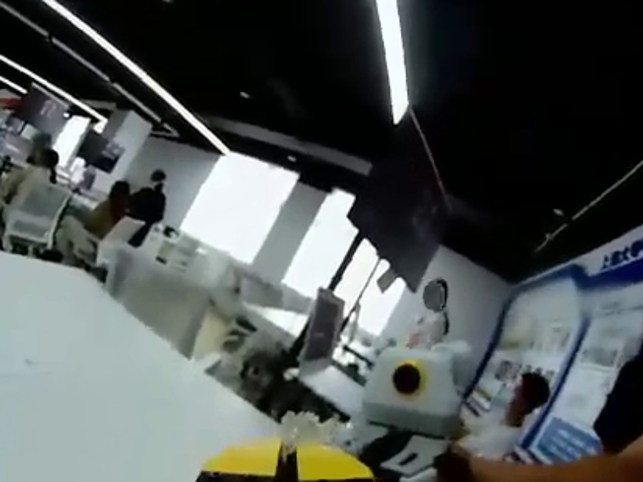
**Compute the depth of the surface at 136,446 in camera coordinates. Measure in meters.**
0.364 m.

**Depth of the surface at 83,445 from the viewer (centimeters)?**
29.4 cm.

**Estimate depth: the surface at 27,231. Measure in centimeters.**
187.1 cm.

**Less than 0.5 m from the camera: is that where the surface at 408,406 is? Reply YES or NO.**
YES.

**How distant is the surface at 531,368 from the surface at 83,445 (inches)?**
122.5 in.

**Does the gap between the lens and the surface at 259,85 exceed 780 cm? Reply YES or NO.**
NO.

